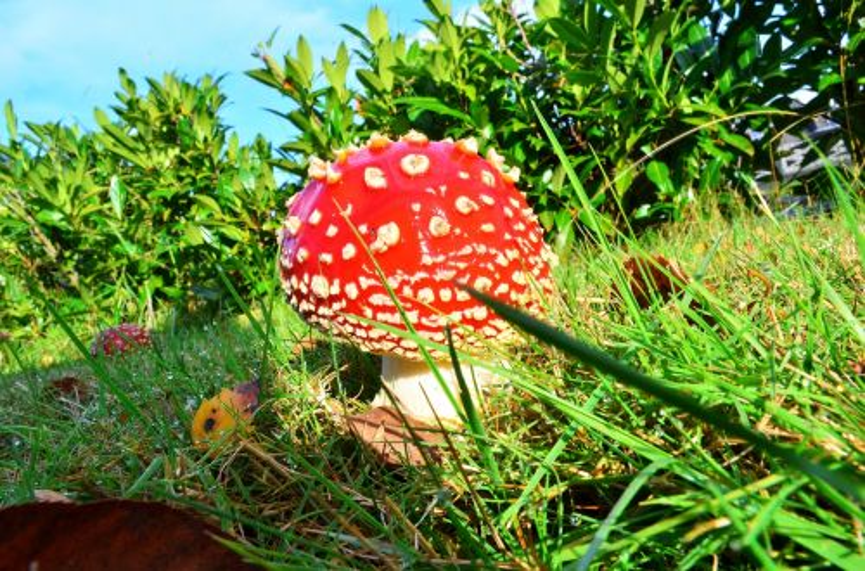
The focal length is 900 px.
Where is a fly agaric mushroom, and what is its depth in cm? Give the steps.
Location: (414, 256)
Opposite edges: (317, 160), (497, 340)
Apparent span = sqrt((497 - 317)^2 + (340 - 160)^2) = 255 px
True span: about 10.7 cm
Depth = focal length * true span / apparent span = 900 * 10.7 / 255 = 37.8 cm
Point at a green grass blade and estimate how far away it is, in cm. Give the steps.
Location: (473, 416)
Opposite edges: (445, 327), (499, 488)
Apparent span = sqrt((499 - 445)^2 + (488 - 327)^2) = 170 px
True span: about 4.7 cm
Depth = focal length * true span / apparent span = 900 * 4.7 / 170 = 24.9 cm
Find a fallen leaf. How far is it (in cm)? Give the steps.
Location: (397, 436)
Opposite edges: (346, 419), (438, 452)
Apparent span = sqrt((438 - 346)^2 + (452 - 419)^2) = 98 px
True span: about 3.7 cm
Depth = focal length * true span / apparent span = 900 * 3.7 / 98 = 34.0 cm
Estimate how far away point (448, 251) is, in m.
0.370
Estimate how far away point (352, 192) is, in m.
0.383
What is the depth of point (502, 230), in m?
0.383
